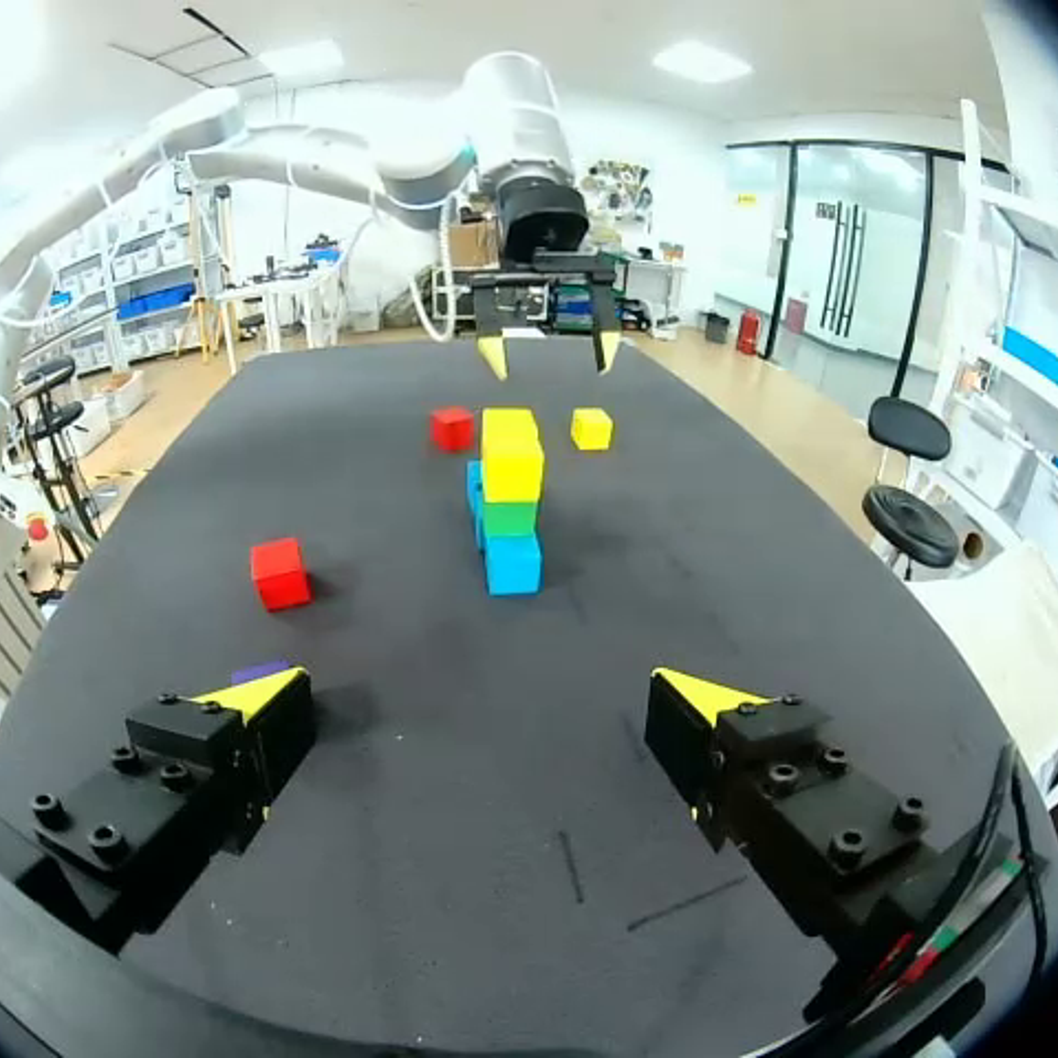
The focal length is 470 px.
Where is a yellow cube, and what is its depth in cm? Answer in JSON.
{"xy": [514, 463], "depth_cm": 24.5}
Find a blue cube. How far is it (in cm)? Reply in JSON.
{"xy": [514, 556], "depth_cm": 27.0}
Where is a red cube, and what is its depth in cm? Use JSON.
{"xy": [278, 574], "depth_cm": 24.6}
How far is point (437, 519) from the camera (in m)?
0.34
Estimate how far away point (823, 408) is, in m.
2.91
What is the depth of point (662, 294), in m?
4.15
